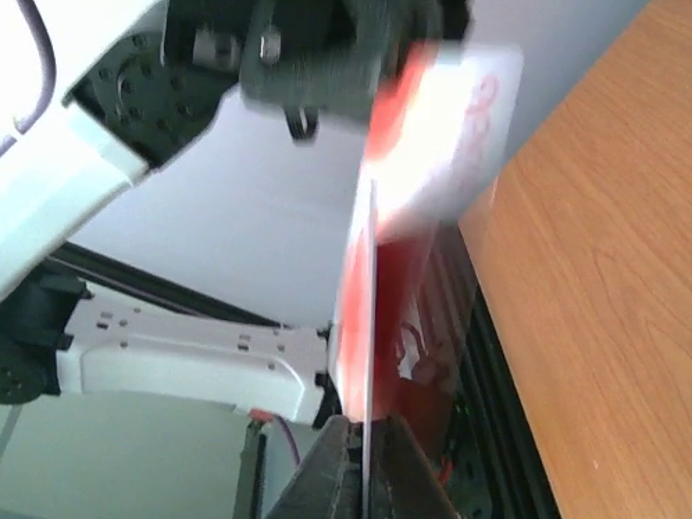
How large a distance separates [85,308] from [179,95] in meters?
0.216

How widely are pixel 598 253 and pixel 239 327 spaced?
0.962 ft

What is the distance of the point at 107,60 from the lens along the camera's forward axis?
25.7cm

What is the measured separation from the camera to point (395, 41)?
0.368ft

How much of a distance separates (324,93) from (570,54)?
558 millimetres

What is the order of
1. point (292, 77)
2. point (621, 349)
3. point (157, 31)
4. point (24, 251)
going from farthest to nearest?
point (621, 349), point (24, 251), point (157, 31), point (292, 77)

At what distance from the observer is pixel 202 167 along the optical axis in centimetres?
67.7

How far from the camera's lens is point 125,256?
75.8cm

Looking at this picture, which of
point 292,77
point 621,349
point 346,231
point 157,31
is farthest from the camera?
point 346,231

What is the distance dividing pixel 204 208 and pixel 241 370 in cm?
35.3

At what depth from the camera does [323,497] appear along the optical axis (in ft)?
0.205

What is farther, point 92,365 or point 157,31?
point 92,365

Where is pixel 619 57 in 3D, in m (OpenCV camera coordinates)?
(0.257, -0.190, 0.498)

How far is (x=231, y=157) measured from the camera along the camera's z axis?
670 millimetres

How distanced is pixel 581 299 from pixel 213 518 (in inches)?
47.58

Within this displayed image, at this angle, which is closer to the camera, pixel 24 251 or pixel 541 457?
pixel 24 251

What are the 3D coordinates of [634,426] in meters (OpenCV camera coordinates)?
(0.186, 0.108, 0.344)

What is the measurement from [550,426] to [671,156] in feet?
0.732

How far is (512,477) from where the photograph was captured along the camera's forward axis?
41.6cm

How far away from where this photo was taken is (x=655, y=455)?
0.324 meters

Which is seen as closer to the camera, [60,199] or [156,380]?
[60,199]

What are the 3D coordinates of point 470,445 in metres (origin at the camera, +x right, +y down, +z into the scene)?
(0.106, 0.159, 0.462)

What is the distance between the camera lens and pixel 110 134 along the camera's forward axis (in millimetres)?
278
